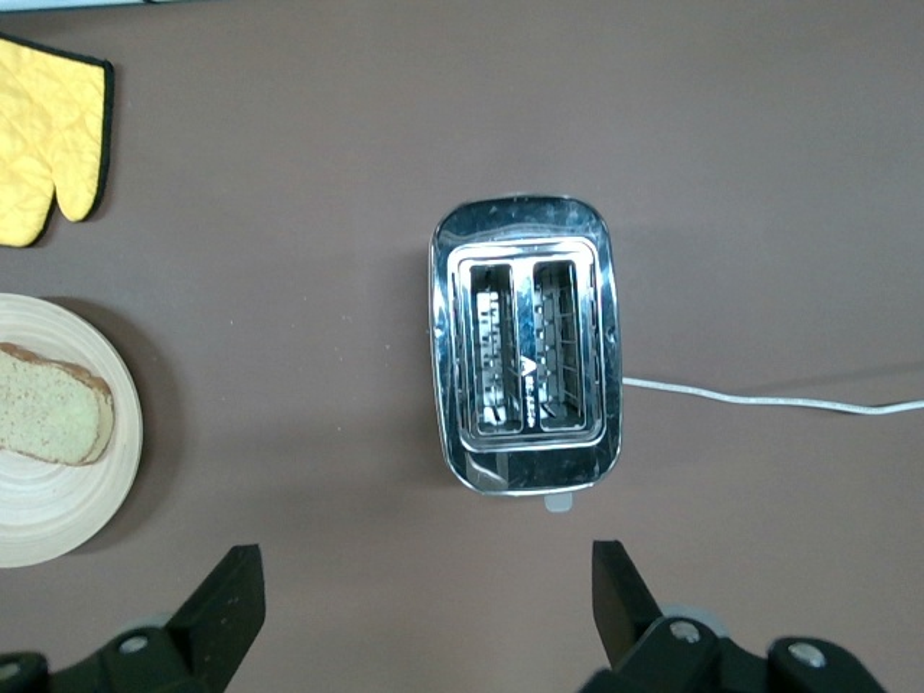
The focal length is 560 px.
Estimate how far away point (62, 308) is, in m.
0.643
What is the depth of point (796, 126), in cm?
62.4
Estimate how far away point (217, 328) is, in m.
0.641
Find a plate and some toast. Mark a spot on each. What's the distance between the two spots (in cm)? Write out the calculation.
Plate: at (55, 506), depth ~ 62.9 cm
Toast: at (55, 404), depth ~ 61.2 cm
Difference in the image plane ~ 11.7 cm
Depth difference = 62.9 - 61.2 = 1.7 cm
Straight-line distance = sqrt(difference in the image plane**2 + depth difference**2) = sqrt(11.7**2 + 1.7**2) = 11.8 cm
